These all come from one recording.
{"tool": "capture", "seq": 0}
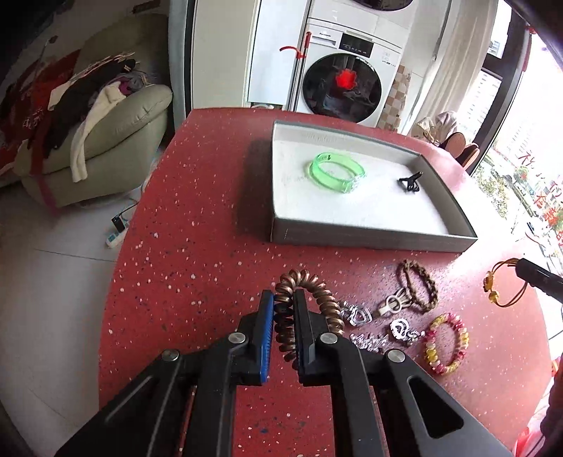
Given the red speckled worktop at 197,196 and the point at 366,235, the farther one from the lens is the red speckled worktop at 197,196.
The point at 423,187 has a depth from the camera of 12.6 in.
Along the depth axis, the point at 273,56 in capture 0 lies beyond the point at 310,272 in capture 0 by 27.5 in.
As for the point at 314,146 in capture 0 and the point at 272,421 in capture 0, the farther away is the point at 314,146 in capture 0.
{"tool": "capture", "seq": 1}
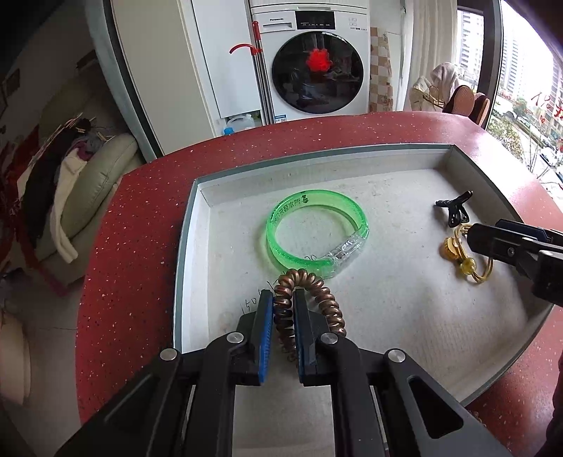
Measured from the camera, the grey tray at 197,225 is 6.4 in away.
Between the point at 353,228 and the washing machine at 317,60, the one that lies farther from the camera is the washing machine at 317,60.
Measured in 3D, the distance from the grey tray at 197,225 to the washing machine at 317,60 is 43.6 in.
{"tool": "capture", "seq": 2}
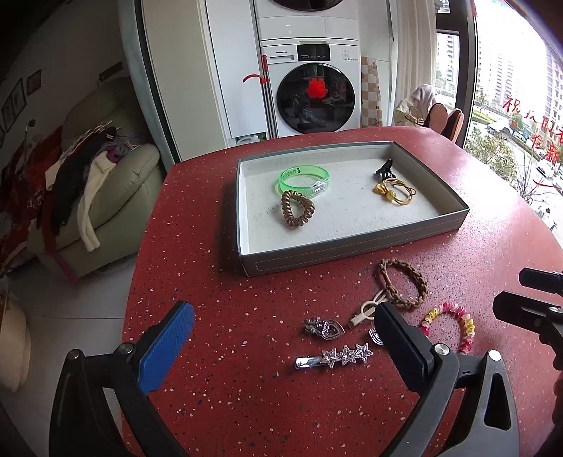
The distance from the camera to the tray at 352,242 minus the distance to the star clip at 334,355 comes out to 2.0 in.
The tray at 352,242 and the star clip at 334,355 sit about 4.1 in from each other.
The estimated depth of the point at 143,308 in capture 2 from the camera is 8.0 in.
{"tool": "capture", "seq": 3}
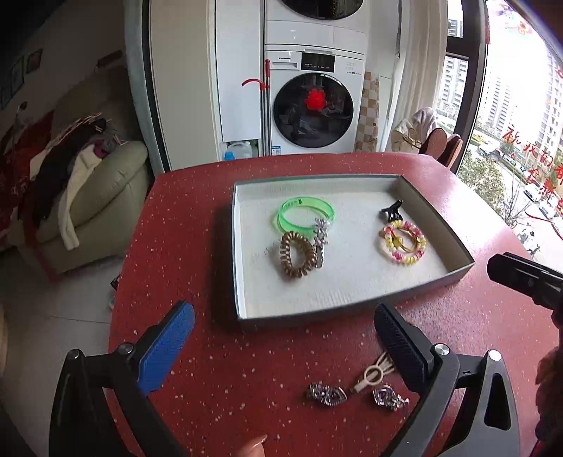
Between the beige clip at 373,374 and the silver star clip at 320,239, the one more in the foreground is the beige clip.
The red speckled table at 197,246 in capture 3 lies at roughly 10.4 in from the camera.
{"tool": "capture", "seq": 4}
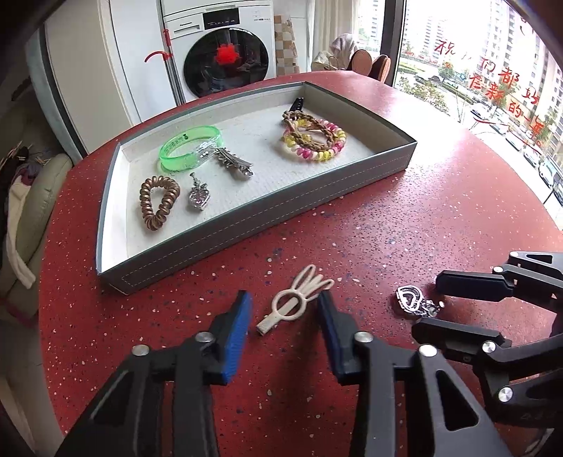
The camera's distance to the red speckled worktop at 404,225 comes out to 6.2 in.
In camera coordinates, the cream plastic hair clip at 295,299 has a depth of 4.9 in.
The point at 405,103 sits 12.8 in from the camera.
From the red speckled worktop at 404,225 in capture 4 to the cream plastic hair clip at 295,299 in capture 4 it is 4.3 in.
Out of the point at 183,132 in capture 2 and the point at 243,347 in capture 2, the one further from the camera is the point at 183,132 in capture 2.
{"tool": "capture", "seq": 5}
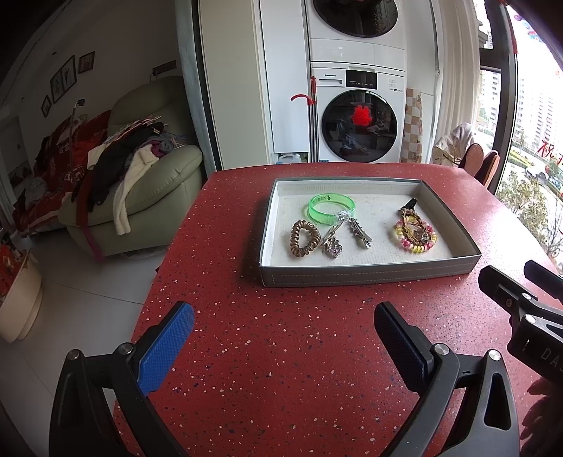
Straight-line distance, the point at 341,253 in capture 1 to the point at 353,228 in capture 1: 1.5 in.
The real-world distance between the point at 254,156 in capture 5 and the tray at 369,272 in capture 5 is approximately 38.9 in.
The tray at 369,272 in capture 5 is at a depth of 8.5 in.
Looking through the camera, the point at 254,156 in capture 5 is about 41.5 in away.
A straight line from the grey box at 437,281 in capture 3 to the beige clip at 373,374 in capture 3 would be 4.7 in long.
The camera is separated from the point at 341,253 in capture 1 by 5.3 in.
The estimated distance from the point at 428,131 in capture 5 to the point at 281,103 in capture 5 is 42.9 in.
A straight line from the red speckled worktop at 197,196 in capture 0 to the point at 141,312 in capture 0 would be 5.5 in long.
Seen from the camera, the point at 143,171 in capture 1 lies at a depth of 11.1 in.
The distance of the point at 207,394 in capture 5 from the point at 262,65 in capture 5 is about 49.2 in.
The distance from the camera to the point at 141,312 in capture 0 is 5.7 in.
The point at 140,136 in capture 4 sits 8.4 in from the camera.
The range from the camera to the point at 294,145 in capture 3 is 49.2 in.
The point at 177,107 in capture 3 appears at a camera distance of 28.8 in.
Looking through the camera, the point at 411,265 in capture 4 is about 5.4 in away.
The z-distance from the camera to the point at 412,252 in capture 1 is 5.7 in.
